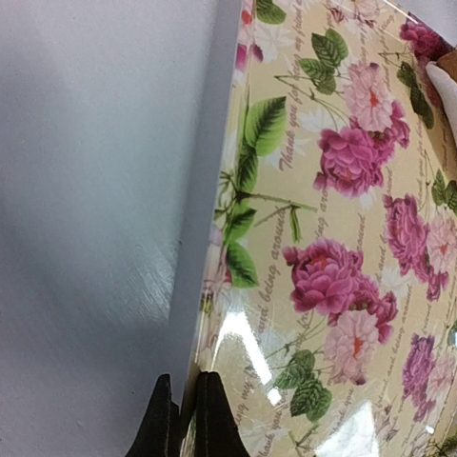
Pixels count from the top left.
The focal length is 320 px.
Where is the floral board seen at (339, 267) vertically relative to where my hand is pointing, in the wrist camera image? Tell me briefly.
Go 2.4 centimeters up.
How far left/right must the TCP travel to sit in line with the floral board seen at (339, 267)? Tell me briefly.
From here, 5.6 centimeters right.
